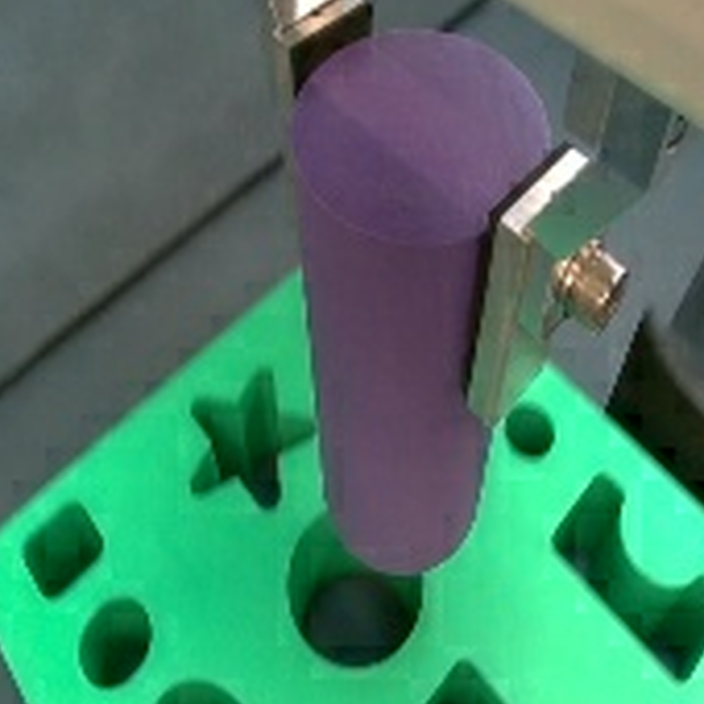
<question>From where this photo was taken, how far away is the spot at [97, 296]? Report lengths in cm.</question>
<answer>Estimated at 37.8 cm.</answer>
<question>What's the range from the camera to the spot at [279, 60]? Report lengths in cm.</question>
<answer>Estimated at 13.6 cm.</answer>
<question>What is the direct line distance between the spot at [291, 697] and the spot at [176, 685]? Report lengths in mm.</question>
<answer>My estimate is 42 mm.</answer>
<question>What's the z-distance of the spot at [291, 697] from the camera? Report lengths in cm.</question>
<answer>22.4 cm.</answer>
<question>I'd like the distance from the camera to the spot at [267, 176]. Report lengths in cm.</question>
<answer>I'd estimate 43.7 cm.</answer>
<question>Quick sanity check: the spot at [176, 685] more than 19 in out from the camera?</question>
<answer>No.</answer>
